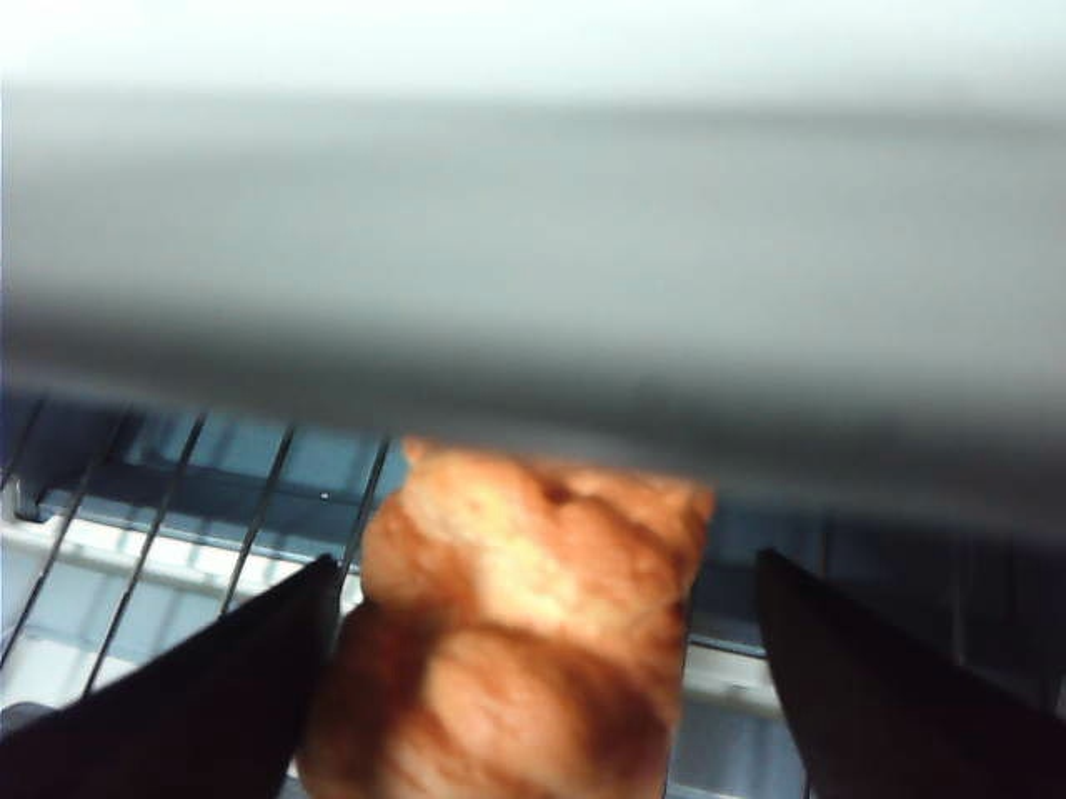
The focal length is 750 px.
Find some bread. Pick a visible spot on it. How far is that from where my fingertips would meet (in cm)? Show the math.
Where the fingertips would meet: pixel (552, 577), depth: about 12.3 cm
Bread: pixel (505, 666), depth: about 8.6 cm
Ahead = object depth - fingertip depth = 8.6 - 12.3 = -3.7 cm
Right of the fingertips: about -0.6 cm
Down from the fingertips: about 0.1 cm
Distance = sqrt(ahead^2 + right^2 + down^2) = sqrt((-3.7)^2 + (-0.6)^2 + 0.1^2) = 3.7 cm
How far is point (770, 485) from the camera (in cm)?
11.1
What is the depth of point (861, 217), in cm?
9.8
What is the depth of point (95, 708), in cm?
7.8
